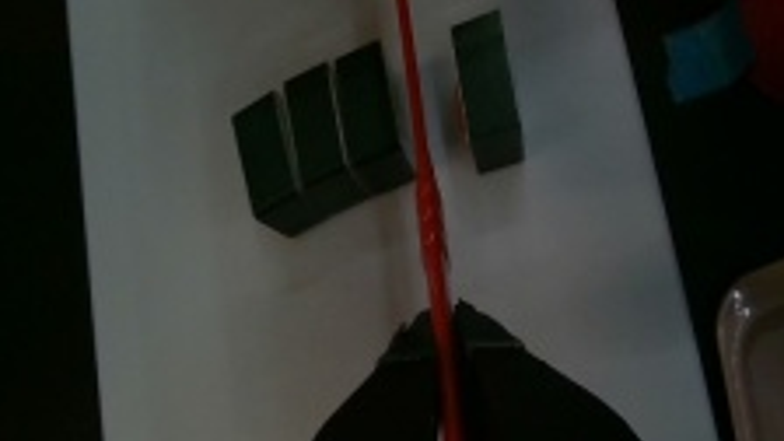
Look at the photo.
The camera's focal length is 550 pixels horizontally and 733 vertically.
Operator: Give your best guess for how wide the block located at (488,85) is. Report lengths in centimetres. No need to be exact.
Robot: roughly 2 centimetres
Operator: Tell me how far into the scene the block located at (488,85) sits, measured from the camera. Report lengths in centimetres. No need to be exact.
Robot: roughly 21 centimetres
